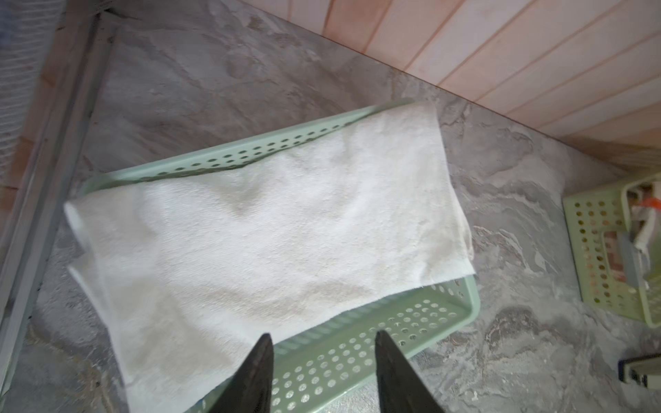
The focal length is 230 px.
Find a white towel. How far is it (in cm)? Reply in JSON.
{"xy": [264, 232], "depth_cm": 24.1}
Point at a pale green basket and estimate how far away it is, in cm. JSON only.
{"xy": [357, 357], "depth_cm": 27.0}
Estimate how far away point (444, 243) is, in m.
0.250
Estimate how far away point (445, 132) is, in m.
0.375
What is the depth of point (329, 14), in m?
0.300
